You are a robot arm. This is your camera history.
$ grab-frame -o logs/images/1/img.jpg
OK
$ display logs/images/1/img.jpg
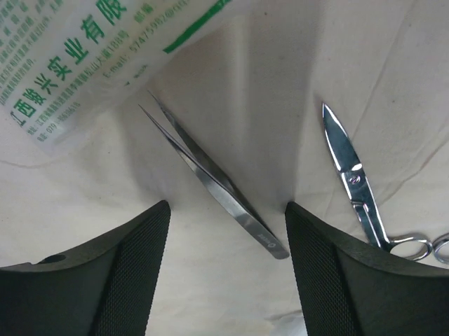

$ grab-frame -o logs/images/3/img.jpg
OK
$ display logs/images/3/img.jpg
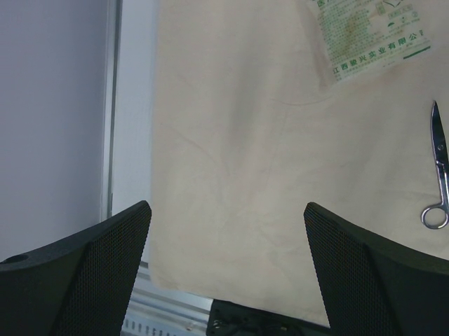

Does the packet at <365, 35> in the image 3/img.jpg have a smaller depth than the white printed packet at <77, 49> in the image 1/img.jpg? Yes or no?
No.
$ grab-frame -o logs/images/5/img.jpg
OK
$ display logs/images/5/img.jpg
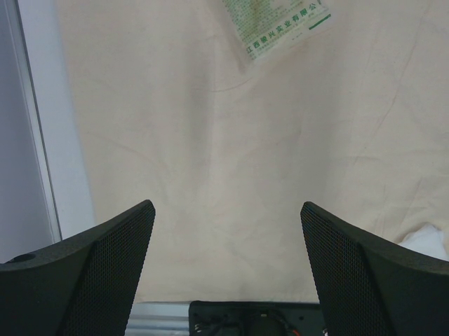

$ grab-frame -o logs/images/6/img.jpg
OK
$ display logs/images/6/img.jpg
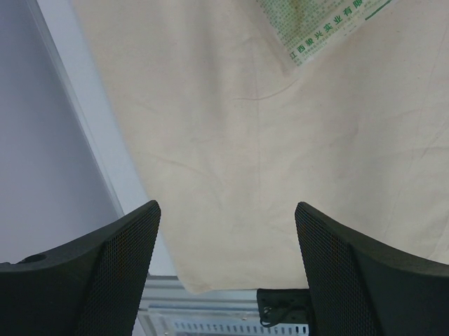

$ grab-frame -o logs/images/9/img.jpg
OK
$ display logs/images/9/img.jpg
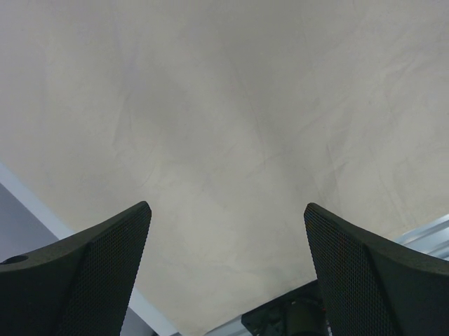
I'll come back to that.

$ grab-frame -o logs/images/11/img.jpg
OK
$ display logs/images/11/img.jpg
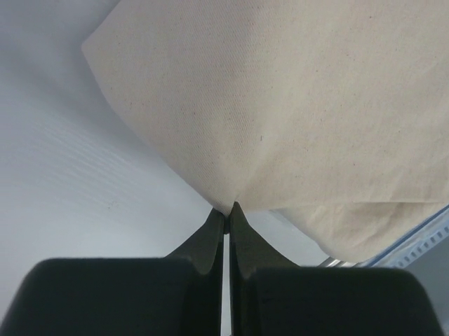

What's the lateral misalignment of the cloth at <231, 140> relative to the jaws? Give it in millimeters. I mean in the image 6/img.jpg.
Right by 3 millimetres.
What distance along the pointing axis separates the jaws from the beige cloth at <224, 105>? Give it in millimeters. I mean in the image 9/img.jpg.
193 millimetres.
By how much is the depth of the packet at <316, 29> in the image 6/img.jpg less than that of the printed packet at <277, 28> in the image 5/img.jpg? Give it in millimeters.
31 millimetres.
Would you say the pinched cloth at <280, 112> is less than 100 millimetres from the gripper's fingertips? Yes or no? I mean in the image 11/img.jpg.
Yes.
